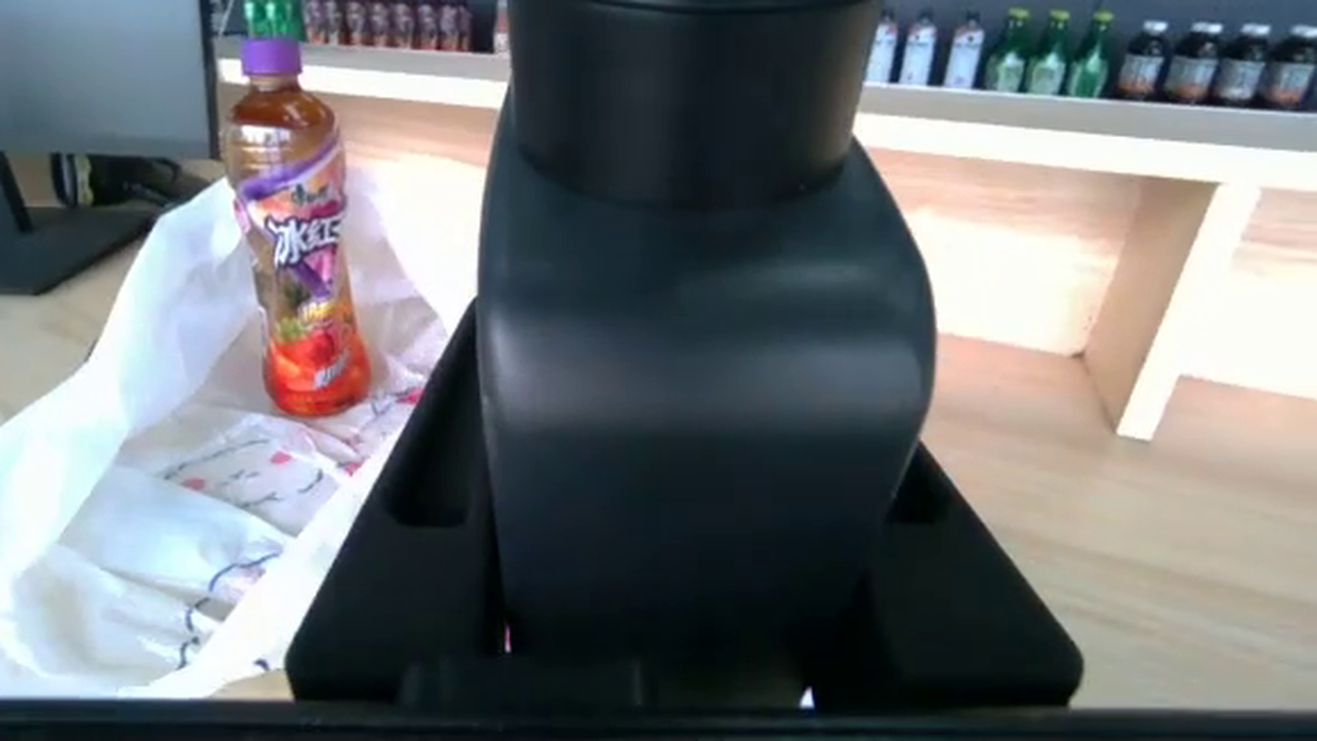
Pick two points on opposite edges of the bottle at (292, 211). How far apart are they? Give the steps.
Real size ≈ 20.5 cm
Opposite edges: (268, 39), (321, 415)
Apparent size = √((321 - 268)² + (415 - 39)²) = 380 px
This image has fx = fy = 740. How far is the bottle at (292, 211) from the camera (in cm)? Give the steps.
Distance from the camera = focal length · real size / apparent size = 740 · 20.5 / 380 = 39.9 cm
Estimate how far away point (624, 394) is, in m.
0.06
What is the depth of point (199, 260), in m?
0.43
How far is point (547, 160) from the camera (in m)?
0.06
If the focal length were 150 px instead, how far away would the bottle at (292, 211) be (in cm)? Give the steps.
Distance from the camera = focal length · real size / apparent size = 150 · 20.5 / 380 = 8.1 cm
